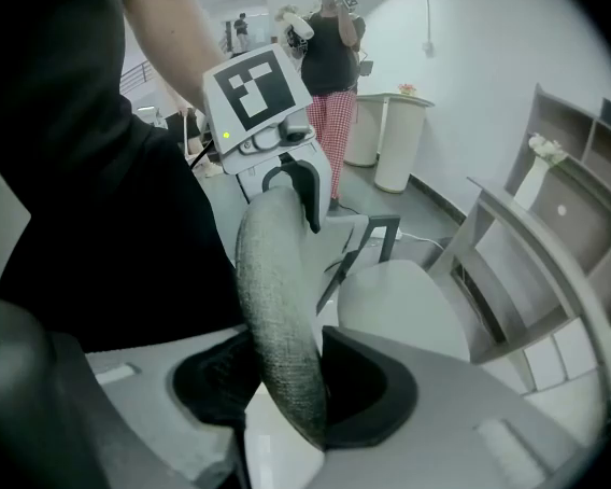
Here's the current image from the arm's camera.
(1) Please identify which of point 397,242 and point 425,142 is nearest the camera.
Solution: point 397,242
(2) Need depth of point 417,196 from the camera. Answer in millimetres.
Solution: 1297
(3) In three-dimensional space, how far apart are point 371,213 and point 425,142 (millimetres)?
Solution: 992
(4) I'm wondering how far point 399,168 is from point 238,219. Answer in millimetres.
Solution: 1345
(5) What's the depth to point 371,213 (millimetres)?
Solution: 1110
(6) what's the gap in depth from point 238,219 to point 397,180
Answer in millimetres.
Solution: 180
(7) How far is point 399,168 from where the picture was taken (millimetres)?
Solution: 1187
